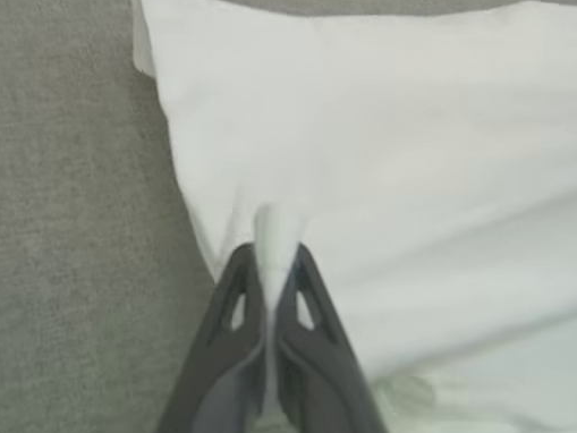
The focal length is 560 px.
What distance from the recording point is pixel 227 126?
18.5 centimetres

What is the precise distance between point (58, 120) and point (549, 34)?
22.1 cm

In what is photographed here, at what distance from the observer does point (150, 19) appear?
0.641ft

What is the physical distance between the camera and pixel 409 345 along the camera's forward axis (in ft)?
0.514

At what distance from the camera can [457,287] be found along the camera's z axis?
0.564 feet

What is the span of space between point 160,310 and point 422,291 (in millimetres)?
77

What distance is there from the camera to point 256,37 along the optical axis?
0.210m

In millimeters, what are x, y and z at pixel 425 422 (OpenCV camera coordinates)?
(37, 56, 153)

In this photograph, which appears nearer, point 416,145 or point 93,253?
point 93,253

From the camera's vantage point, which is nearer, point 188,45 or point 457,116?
point 188,45

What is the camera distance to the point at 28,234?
0.531ft

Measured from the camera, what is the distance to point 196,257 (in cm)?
17.2

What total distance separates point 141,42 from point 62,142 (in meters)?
0.047

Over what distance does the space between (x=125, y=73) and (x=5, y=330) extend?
0.350 feet

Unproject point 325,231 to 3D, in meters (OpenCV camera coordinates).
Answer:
(0.011, 0.005, 0.171)

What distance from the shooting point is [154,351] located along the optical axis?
15.3 cm

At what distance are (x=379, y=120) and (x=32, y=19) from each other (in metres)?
0.141

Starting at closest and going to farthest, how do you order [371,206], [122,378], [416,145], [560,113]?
[122,378]
[371,206]
[416,145]
[560,113]

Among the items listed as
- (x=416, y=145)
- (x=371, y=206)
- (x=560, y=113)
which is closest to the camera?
(x=371, y=206)

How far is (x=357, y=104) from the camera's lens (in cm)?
20.9

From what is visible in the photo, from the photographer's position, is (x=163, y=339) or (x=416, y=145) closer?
(x=163, y=339)

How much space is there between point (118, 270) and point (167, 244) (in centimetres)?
1.7

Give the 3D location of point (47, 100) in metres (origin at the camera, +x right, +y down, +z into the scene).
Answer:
(-0.086, -0.042, 0.192)
